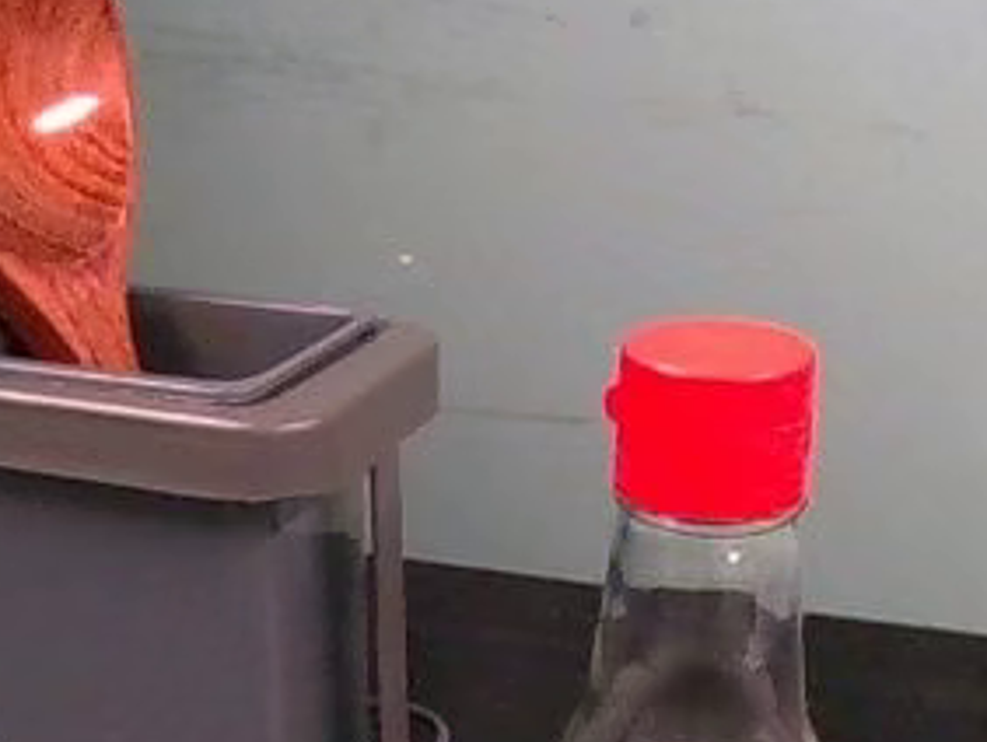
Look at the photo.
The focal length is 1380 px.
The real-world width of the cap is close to three centimetres.
